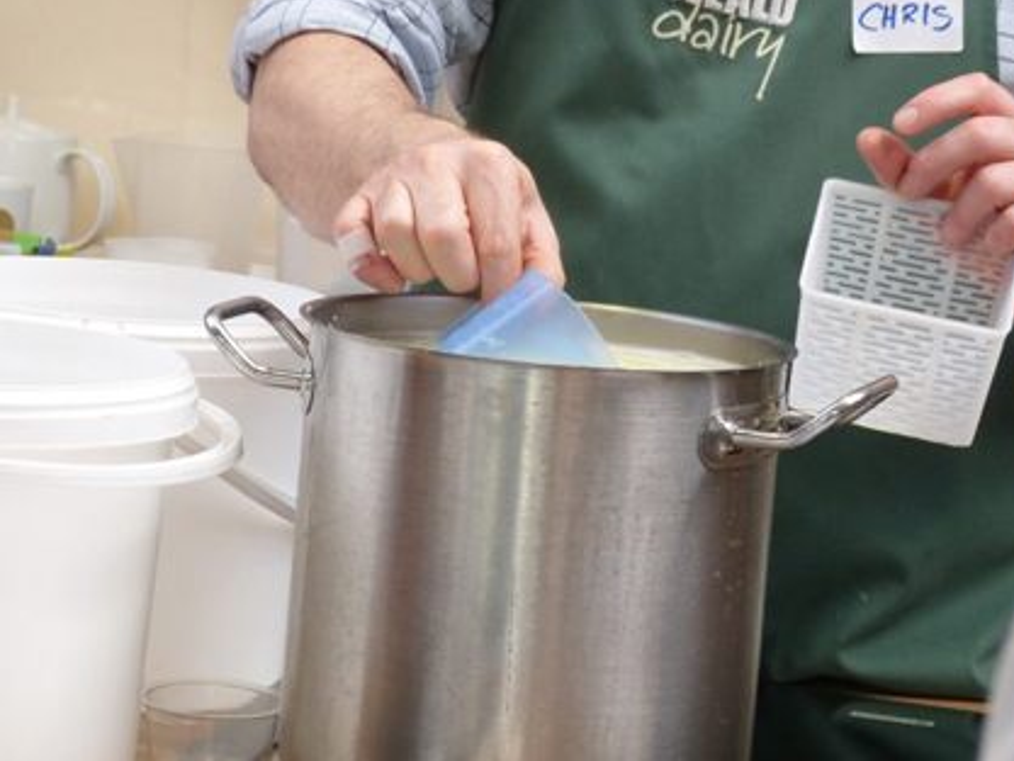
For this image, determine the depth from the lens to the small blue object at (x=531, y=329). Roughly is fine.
136cm.
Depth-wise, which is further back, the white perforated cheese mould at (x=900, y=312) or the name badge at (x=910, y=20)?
The name badge.
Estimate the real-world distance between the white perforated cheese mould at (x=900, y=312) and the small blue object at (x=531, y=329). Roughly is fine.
21cm.
